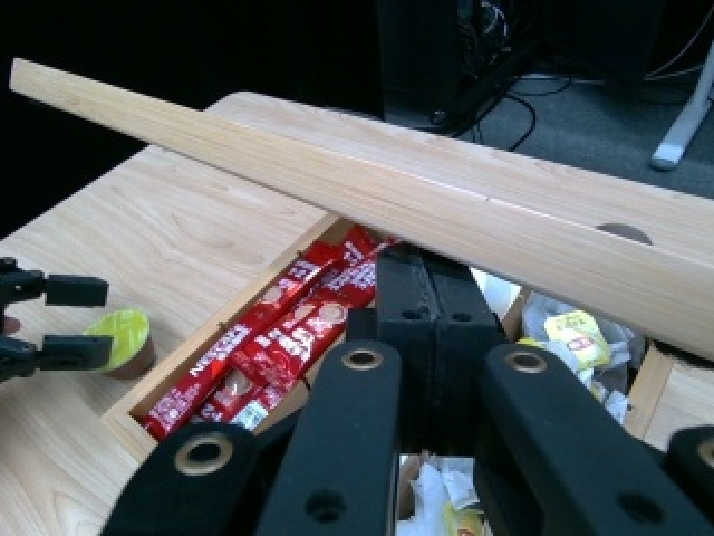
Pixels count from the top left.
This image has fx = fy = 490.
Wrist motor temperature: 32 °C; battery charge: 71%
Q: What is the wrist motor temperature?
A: 32 °C
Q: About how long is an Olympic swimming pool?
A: 50 metres
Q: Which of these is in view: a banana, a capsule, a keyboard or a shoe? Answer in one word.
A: Capsule
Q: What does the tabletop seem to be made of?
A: Wood or wood-look laminate
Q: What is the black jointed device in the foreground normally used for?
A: It is a gripper, used for grasping and holding objects.
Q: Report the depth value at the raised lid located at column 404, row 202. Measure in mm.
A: 100 millimeters
